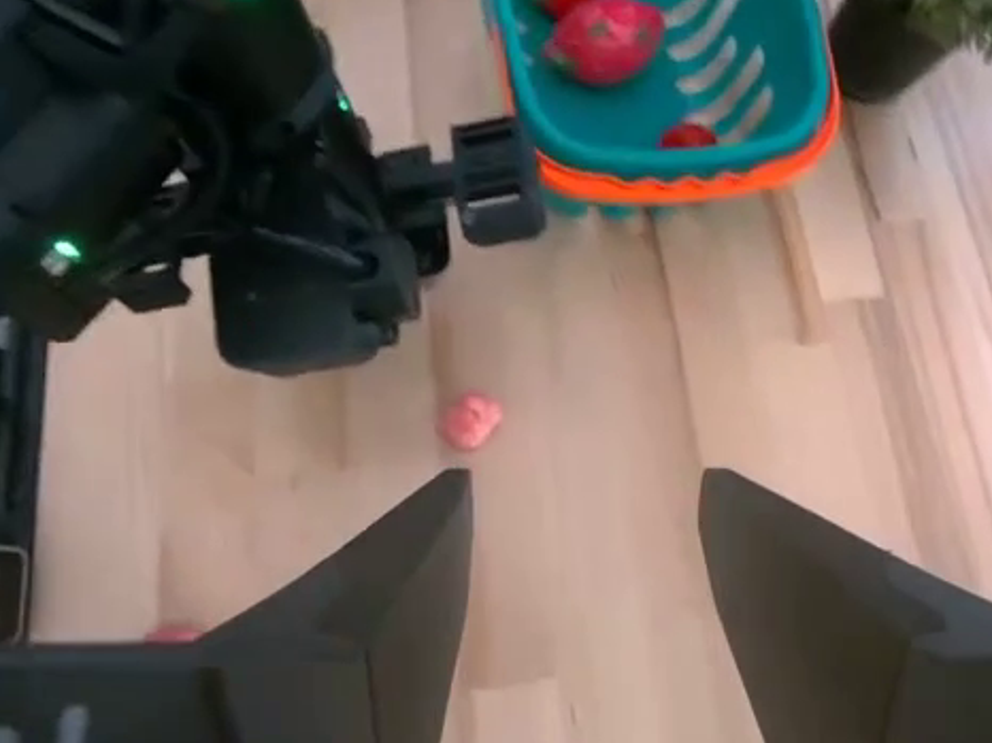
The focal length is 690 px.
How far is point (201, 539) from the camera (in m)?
0.34
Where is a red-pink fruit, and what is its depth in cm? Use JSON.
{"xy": [605, 41], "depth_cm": 40.2}
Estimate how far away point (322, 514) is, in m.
0.35
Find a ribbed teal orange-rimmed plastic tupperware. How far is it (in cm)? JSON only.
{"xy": [737, 77], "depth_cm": 41.3}
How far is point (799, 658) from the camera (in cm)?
7.6
